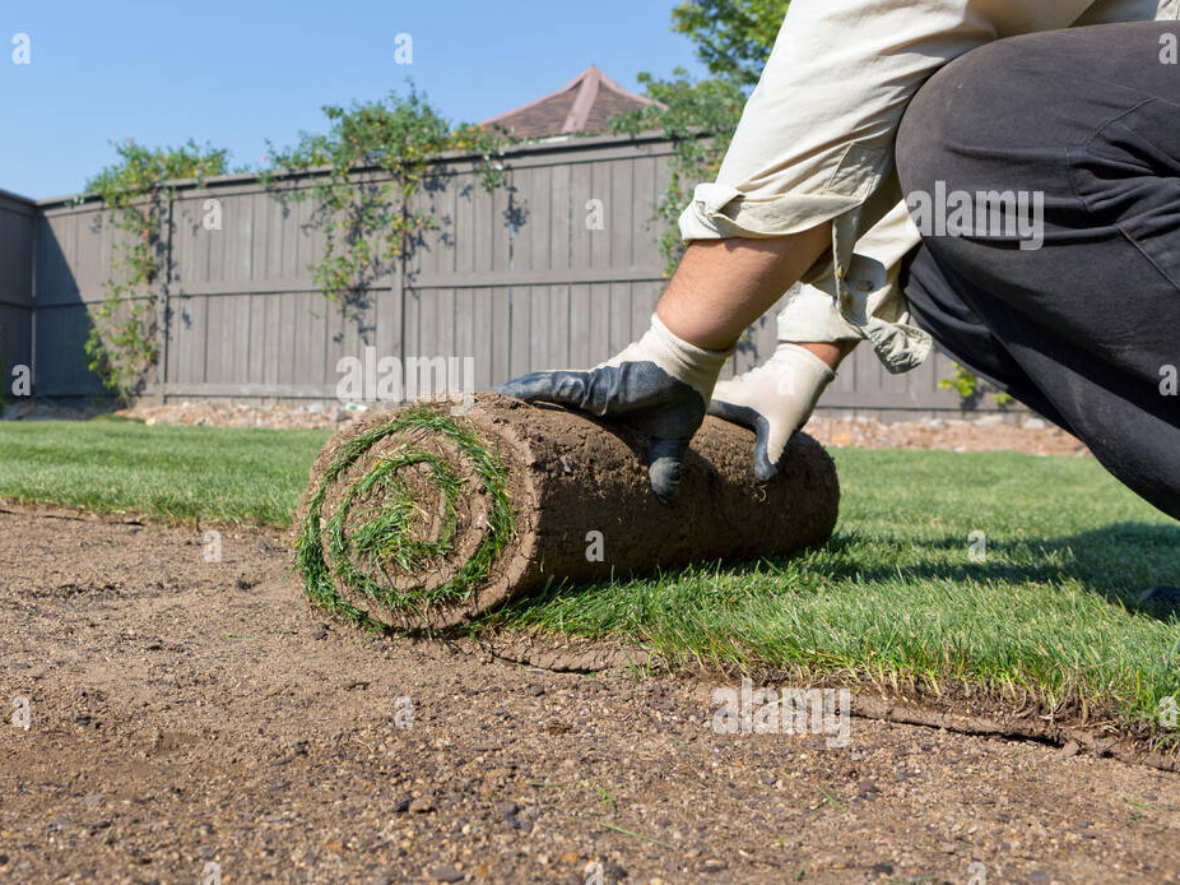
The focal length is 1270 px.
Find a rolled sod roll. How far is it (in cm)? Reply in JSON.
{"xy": [528, 508], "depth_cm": 115.9}
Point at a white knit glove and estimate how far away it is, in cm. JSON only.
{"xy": [639, 394], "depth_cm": 117.7}
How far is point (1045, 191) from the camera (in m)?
1.011
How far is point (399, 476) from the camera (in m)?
1.214
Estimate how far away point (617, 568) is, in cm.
123.6
